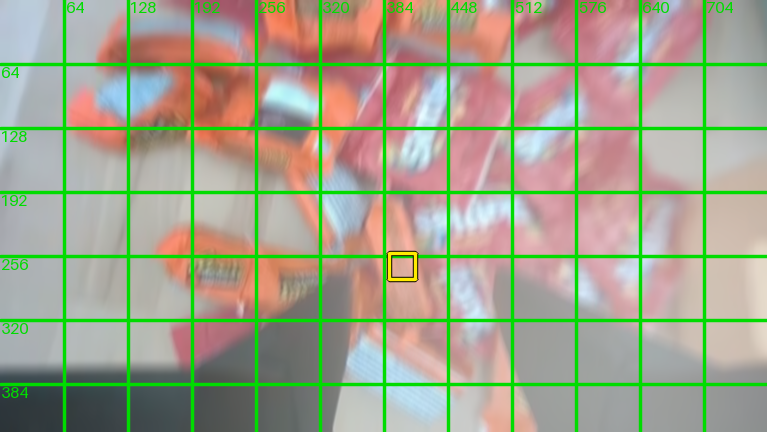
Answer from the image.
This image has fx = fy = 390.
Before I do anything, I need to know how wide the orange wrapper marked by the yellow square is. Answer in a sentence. It's about 0.02 m across.
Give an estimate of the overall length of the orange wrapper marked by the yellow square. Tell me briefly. 0.07 m end to end.
